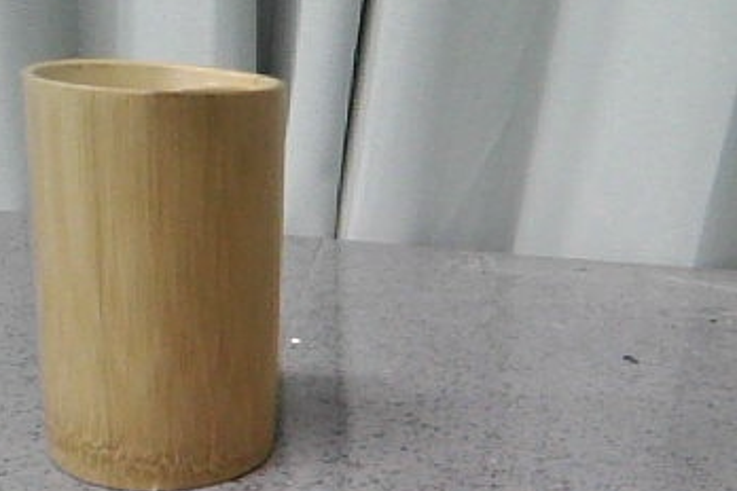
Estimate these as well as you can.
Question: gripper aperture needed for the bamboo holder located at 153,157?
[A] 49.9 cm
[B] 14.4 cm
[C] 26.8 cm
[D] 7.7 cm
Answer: D

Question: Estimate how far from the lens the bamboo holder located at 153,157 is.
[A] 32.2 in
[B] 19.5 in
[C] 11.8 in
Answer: C

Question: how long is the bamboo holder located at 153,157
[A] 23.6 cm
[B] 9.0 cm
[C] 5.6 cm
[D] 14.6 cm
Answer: D

